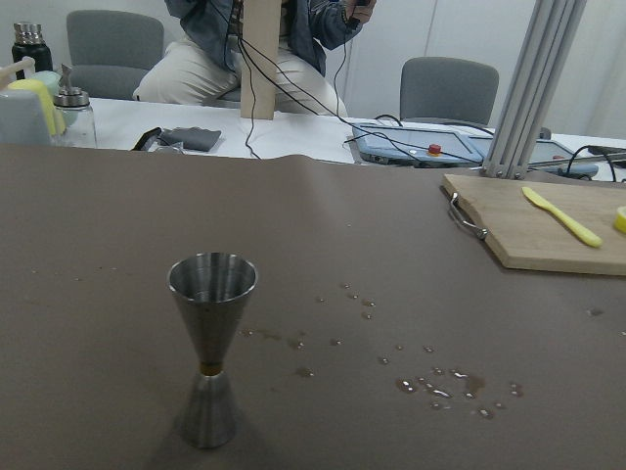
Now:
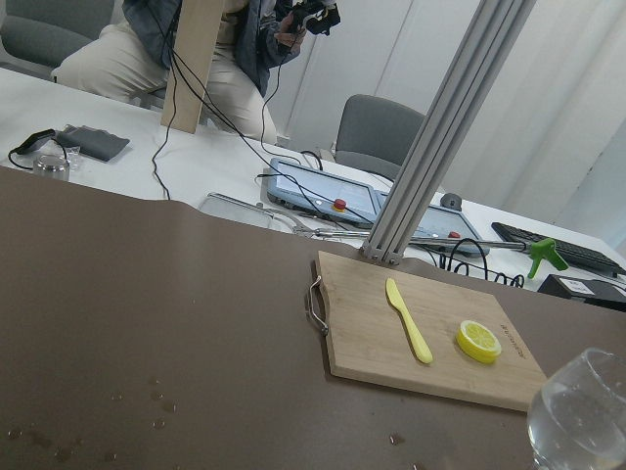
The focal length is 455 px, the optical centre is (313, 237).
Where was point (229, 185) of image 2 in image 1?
[322, 154]
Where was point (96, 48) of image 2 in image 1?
[166, 63]
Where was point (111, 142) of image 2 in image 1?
[206, 135]
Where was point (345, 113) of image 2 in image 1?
[404, 78]
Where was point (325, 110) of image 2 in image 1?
[377, 89]
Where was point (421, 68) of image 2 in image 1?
[466, 23]
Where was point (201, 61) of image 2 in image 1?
[270, 45]
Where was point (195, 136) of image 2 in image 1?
[273, 122]
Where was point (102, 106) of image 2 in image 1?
[185, 111]
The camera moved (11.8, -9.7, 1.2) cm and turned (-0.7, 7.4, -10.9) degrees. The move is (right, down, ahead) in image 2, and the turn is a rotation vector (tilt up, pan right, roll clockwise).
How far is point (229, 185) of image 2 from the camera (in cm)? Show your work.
Same point in image 1: (322, 154)
Lens distortion: small
Corrected for the turn = (322, 154) rotated by (0.7, -7.4, 10.9) degrees = (280, 146)
Shift in x = 280 - 229 = 51 px
Pixels from centre = 280 - 313 = -33 px
Depth = (focal length * move right - pixels from centre * move ahead) / shift = (455 * 11.8 - (-33) * 1.2) / 51 = (5369 - (-39.6)) / 51 = 5408.6 / 51 = 106.1 cm
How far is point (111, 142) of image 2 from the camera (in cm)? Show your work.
Same point in image 1: (206, 135)
Lens distortion: small
Corrected for the turn = (206, 135) rotated by (0.7, -7.4, 10.9) degrees = (165, 100)
Shift in x = 165 - 111 = 54 px
Pixels from centre = 165 - 313 = -148 px
Depth = (focal length * move right - pixels from centre * move ahead) / shift = (455 * 11.8 - (-148) * 1.2) / 54 = (5369 - (-177.6)) / 54 = 5546.6 / 54 = 102.7 cm
